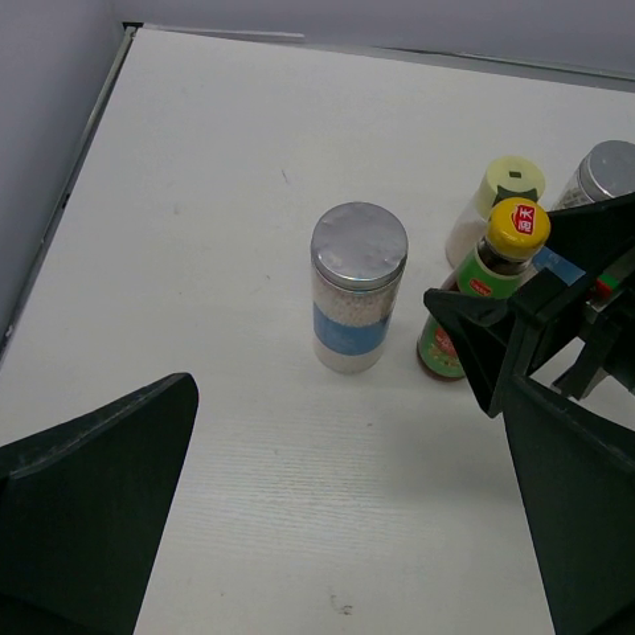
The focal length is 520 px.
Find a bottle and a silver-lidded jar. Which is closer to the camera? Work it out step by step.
Bottle: pixel (511, 177), depth ~ 38.9 cm
Silver-lidded jar: pixel (357, 245), depth ~ 29.8 cm
Depths: 29.8 < 38.9
Answer: silver-lidded jar
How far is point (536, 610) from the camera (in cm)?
35.6
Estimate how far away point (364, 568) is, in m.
0.359
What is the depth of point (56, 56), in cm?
50.5
